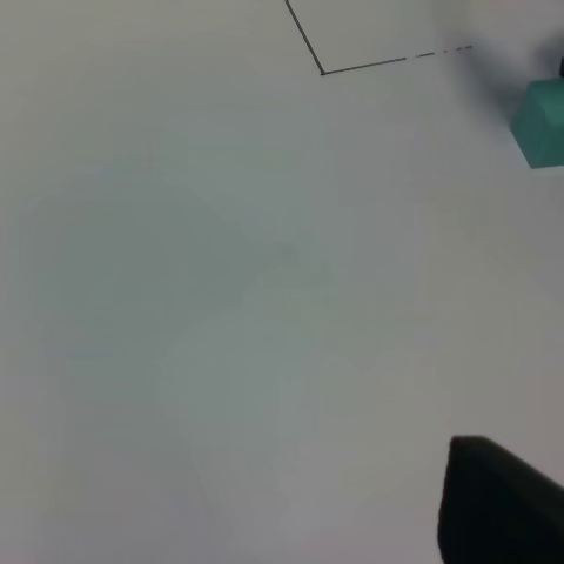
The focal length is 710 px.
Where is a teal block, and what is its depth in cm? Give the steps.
Position in the image: (543, 123)
Edges: (537, 81), (537, 167)
Apparent span = 167 − 81 = 86 px
True span ≈ 5.7 cm
Depth = focal length × true span ÷ apparent span = 710 × 5.7 ÷ 86 = 47.1 cm
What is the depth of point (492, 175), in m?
0.475
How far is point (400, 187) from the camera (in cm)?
46.9
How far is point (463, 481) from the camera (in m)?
0.113
